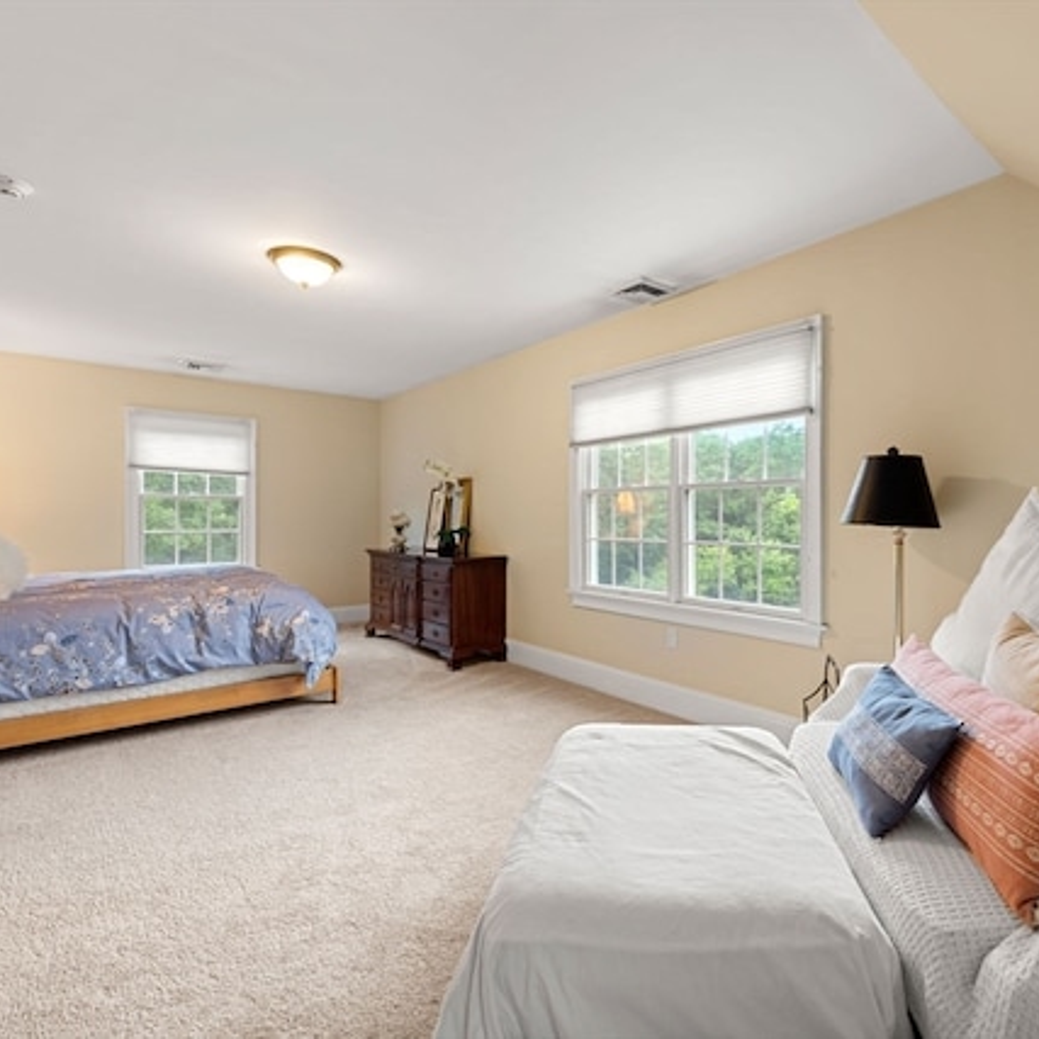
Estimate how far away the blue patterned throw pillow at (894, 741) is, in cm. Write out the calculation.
Edge pixels: (948, 713), (866, 833)
Real size ≈ 30.8 cm
Apparent size = √((948 - 866)² + (833 - 713)²) = 145 px
Focal length ≈ 620 px
Depth = focal length × real size / apparent size = 620 × 30.8 / 145 = 131.7 cm
